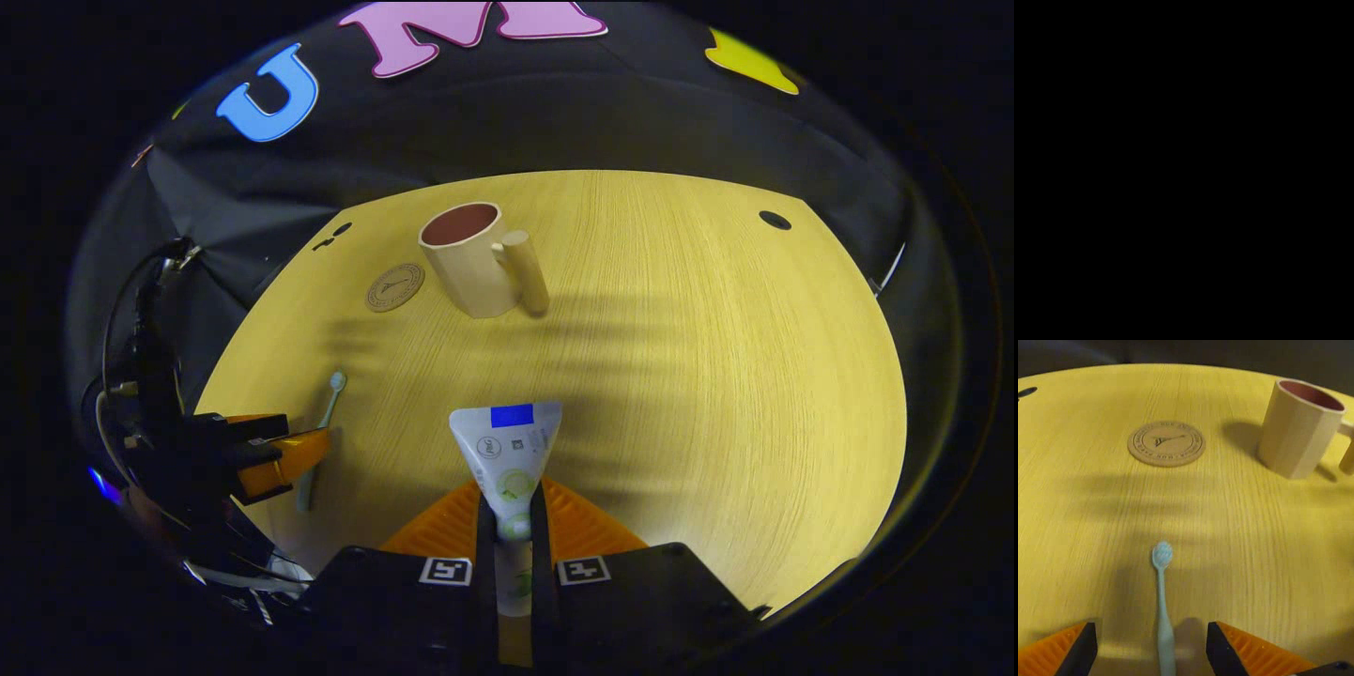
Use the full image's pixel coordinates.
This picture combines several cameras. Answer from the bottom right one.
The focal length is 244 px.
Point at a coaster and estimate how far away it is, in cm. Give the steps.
Position in the image: (1166, 444)
Endpoints: (1127, 444), (1205, 444)
Size in the image = 1205 - 1127 = 78 px
Real size ~ 9.1 cm
Distance = focal length * real size / size in the image = 244 * 9.1 / 78 = 28.5 cm
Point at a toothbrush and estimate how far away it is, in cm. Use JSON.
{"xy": [1165, 636], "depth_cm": 14.8}
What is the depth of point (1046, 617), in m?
0.162
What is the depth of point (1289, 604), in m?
0.158
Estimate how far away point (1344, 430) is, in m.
0.162
